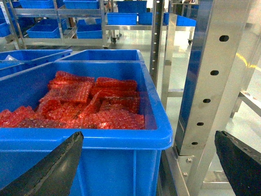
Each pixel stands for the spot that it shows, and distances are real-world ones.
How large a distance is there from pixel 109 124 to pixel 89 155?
0.124 m

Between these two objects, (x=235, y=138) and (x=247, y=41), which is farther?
(x=247, y=41)

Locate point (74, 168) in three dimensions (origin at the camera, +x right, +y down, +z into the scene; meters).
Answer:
(-0.032, 0.036, 0.089)

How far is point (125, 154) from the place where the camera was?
187mm

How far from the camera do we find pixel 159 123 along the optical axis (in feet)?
0.643

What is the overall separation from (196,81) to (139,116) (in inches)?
6.00

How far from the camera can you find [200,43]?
0.232 metres

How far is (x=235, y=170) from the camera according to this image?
84mm

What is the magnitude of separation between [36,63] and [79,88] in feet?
0.991

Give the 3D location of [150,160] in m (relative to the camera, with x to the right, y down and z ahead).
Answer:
(0.021, 0.069, 0.193)

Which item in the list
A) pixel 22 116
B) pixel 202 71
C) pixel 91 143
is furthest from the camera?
pixel 22 116

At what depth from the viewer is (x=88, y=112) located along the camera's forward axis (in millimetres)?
390

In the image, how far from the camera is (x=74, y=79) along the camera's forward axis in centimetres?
57.0

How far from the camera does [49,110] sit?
0.395 metres

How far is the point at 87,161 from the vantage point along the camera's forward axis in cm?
19.2

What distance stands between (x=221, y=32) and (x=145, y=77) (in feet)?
0.691

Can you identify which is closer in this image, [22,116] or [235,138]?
[235,138]
